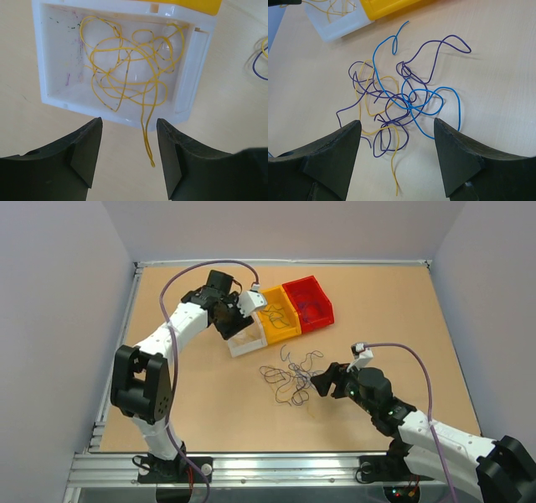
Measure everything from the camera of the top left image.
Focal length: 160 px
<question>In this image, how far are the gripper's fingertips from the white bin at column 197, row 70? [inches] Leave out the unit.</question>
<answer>3.8</answer>
